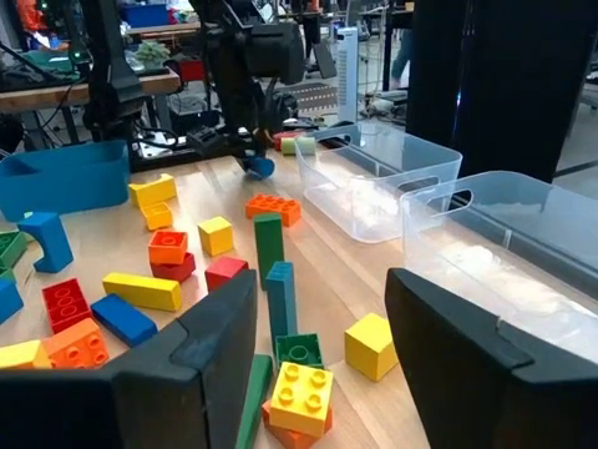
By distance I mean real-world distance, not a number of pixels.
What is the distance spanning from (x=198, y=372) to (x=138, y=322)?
1.012 feet

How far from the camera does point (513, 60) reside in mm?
2113

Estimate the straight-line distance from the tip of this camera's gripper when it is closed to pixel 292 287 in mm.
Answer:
194

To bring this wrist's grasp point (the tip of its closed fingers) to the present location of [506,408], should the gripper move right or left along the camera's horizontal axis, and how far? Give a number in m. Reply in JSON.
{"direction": "right", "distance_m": 0.023}

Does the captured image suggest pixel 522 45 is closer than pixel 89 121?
No

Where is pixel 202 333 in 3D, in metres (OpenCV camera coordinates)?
(-0.017, 0.019, 0.069)

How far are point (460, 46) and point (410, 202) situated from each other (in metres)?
2.052

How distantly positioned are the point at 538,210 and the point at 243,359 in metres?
0.395

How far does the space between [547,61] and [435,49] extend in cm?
60.1

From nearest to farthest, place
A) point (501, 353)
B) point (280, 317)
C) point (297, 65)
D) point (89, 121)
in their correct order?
point (501, 353)
point (280, 317)
point (297, 65)
point (89, 121)

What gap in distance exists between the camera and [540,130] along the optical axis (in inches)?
91.11

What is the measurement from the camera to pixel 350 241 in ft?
1.530

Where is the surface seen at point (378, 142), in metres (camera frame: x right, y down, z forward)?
(0.118, -0.123, 0.614)

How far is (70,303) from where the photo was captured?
1.132 ft

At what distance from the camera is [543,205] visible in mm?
388

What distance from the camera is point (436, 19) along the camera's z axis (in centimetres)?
197.8

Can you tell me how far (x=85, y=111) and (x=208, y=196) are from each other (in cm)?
28.0

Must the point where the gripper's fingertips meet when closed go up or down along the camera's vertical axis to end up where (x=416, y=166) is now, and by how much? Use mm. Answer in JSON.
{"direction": "up", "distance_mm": 96}

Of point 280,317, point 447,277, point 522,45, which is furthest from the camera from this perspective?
point 522,45

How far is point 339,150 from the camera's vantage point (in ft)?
2.361

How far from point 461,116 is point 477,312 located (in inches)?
95.91

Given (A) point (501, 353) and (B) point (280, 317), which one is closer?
(A) point (501, 353)

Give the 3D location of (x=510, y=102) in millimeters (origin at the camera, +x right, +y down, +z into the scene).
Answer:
(1143, -660, 2229)

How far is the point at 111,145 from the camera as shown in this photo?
66.5 cm

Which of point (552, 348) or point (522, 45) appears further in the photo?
point (522, 45)

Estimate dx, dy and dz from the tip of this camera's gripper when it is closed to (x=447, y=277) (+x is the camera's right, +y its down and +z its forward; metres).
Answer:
(0.121, 0.027, 0.243)

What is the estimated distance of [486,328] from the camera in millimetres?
71
